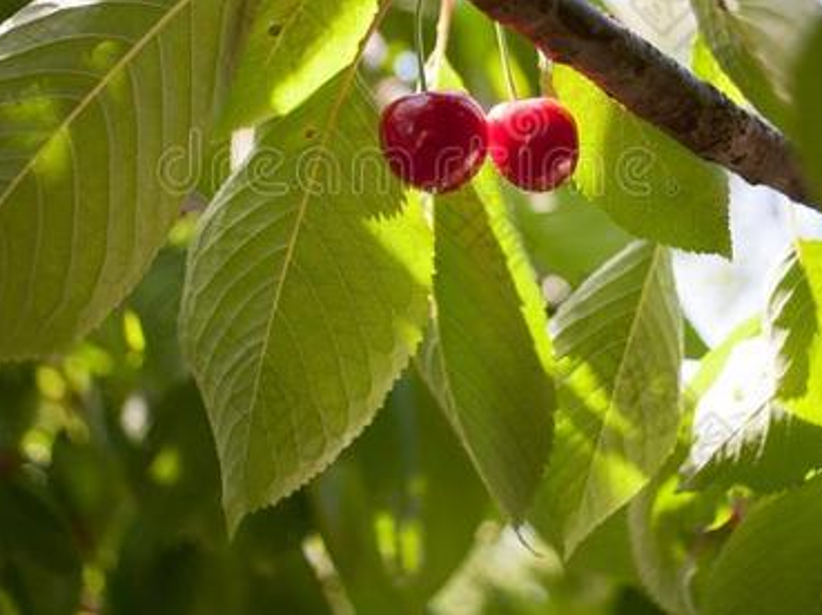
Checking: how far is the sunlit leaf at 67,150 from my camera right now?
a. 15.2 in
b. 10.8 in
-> a. 15.2 in
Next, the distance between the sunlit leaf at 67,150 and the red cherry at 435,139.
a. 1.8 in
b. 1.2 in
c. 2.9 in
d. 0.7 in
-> c. 2.9 in
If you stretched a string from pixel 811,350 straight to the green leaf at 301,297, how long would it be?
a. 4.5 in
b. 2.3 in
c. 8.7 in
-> a. 4.5 in
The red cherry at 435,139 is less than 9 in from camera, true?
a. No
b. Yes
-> a. No
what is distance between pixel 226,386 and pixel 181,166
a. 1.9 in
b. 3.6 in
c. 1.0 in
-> a. 1.9 in
